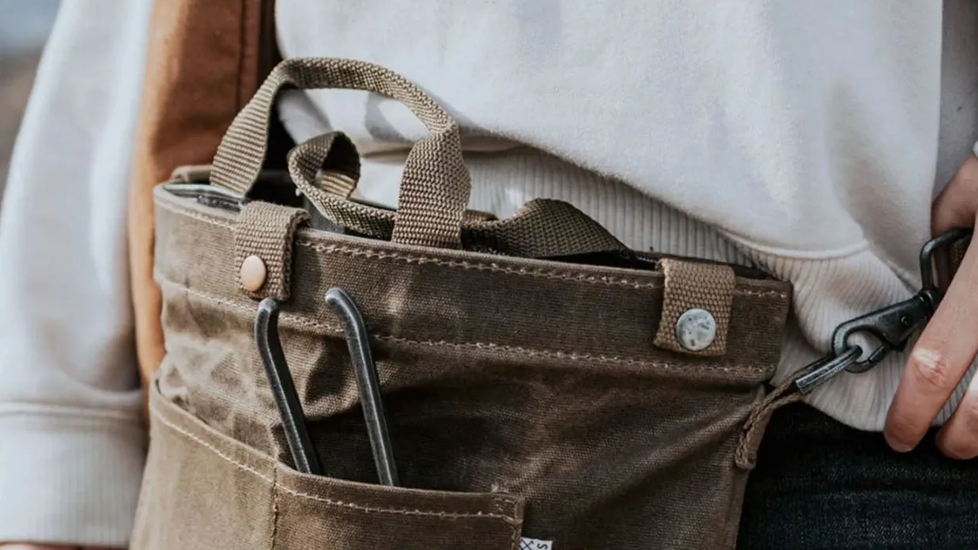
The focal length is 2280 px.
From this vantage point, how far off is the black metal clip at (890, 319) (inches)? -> 32.5 in
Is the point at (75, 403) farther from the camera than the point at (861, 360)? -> yes
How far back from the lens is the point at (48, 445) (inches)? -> 40.9 in
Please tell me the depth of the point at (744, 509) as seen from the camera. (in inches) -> 33.5 in
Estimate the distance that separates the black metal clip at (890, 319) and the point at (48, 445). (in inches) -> 16.3 in
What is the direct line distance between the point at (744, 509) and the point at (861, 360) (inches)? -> 2.8 in
